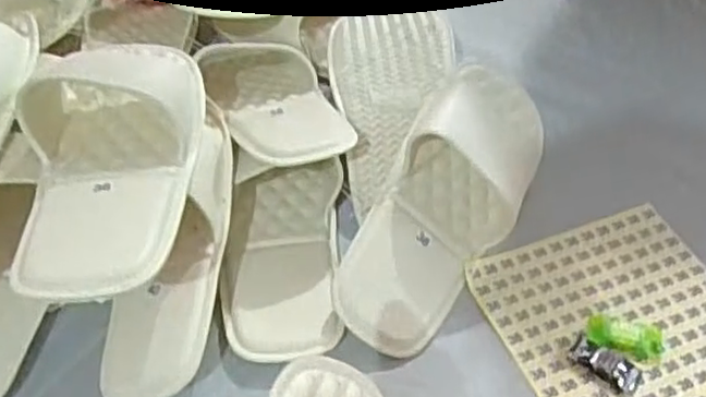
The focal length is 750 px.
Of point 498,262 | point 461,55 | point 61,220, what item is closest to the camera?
point 61,220

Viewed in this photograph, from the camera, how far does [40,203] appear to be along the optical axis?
449 millimetres

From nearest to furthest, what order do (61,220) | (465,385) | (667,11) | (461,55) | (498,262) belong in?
(61,220) → (465,385) → (498,262) → (461,55) → (667,11)

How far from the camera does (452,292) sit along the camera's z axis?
51.6cm

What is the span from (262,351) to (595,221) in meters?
0.27

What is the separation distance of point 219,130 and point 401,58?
165mm

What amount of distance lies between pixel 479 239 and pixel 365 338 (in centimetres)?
11.9

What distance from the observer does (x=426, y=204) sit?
0.53 metres

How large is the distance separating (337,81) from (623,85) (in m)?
0.28

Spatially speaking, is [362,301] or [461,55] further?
[461,55]

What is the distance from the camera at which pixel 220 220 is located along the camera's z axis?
0.50 metres

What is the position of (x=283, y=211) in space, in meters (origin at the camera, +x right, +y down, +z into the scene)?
(-0.052, 0.009, 0.559)

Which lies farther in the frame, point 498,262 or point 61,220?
point 498,262

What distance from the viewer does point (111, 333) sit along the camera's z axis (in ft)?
1.60

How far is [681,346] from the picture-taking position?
0.50m

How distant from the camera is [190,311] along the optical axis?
0.46 m

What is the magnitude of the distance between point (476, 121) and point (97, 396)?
0.31 m

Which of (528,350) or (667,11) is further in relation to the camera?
(667,11)

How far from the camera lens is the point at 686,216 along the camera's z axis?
0.58 metres

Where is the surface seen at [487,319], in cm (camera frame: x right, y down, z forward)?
(9.1, 8.2, 50.7)

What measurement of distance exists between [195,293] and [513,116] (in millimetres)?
273

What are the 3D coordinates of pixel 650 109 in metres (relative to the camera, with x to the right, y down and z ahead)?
(0.265, -0.079, 0.665)

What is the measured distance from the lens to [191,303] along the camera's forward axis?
1.533 feet
